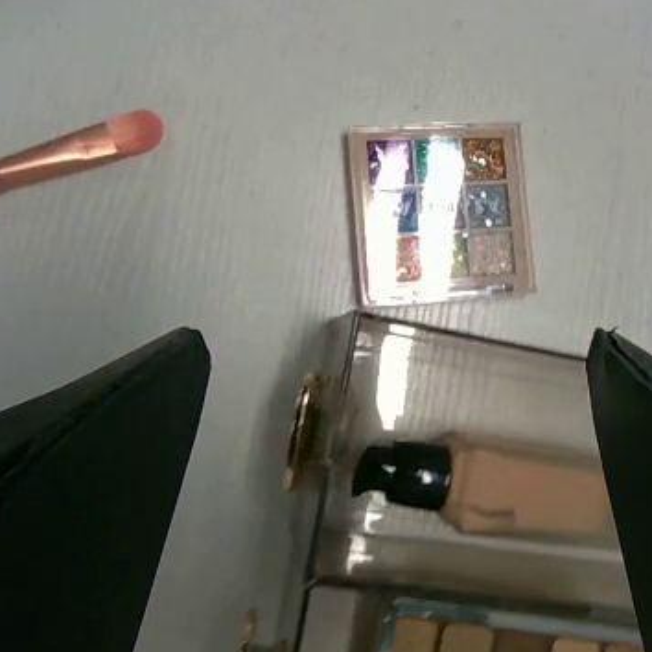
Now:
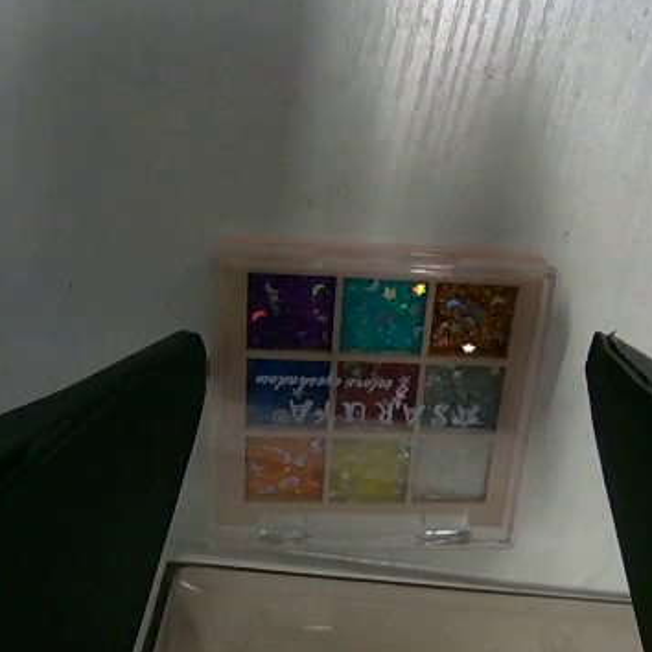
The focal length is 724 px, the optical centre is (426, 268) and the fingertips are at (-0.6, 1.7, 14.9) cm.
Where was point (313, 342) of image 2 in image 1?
[405, 179]
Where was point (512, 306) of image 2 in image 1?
[504, 153]
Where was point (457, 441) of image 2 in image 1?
[491, 233]
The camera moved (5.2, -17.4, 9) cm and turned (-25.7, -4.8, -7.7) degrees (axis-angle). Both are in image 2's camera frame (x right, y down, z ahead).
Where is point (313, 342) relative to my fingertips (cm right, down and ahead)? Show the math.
Match in image 1: (405, 179)
Lens distortion: small
Without the rotation = (405, 179) rotated by (25.7, 4.8, 7.7) degrees = (508, -195)
Parallax in y = -195 - 342 = -537 px
Pixels from centre = -195 - 268 = -463 px
Depth = (focal length · move down - pixels from centre · move ahead) / parallax = (724 · (-17.4) - (-463) · 9) / (-537) = (-12597.6 - (-4167)) / (-537) = -8430.6 / (-537) = 15.7 cm
Right of the camera = (x - centre x) · depth / focal length = (313 - 426) · 15.7 / 724 = -2.5 cm
Down from the camera = (y - centre y) · depth / focal length = (342 - 268) · 15.7 / 724 = 1.6 cm
From the fingertips = (right, down, depth) - fingertips = (-2.5, 1.6, 15.7) - (-0.6, 1.7, 14.9) = (-1.9, -0.1, 0.8) cm
Between the fingers? maybe
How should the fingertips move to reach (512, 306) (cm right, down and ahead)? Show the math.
Match in image 1: (504, 153)
Lens distortion: small
Without the rotation = (504, 153) rotated by (25.7, 4.8, 7.7) degrees = (632, -218)
Parallax in y = -218 - 306 = -524 px
Pixels from centre = -218 - 268 = -486 px
Depth = (focal length · move down - pixels from centre · move ahead) / parallax = (724 · (-17.4) - (-486) · 9) / (-524) = (-12597.6 - (-4374)) / (-524) = -8223.6 / (-524) = 15.7 cm
Right of the camera = (x - centre x) · depth / focal length = (512 - 426) · 15.7 / 724 = 1.9 cm
Down from the camera = (y - centre y) · depth / focal length = (306 - 268) · 15.7 / 724 = 0.8 cm
From the fingertips = (right, down, depth) - fingertips = (1.9, 0.8, 15.7) - (-0.6, 1.7, 14.9) = (2.5, -0.9, 0.8) cm
Between the fingers? maybe
